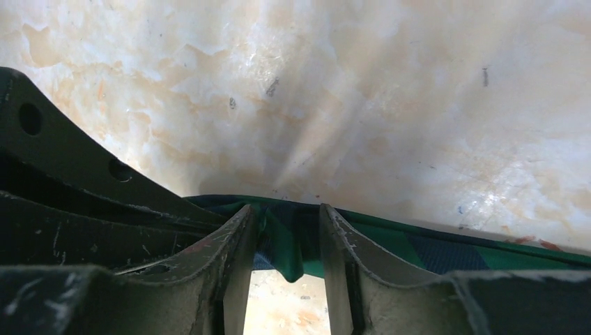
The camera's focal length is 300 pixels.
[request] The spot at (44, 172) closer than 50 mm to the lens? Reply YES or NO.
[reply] NO
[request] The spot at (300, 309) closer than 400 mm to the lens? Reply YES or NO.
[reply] YES
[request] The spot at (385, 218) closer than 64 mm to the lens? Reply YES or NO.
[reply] NO
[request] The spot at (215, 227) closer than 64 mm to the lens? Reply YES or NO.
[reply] NO
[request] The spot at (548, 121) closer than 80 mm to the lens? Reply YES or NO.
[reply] NO
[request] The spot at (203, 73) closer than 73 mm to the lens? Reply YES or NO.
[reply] NO
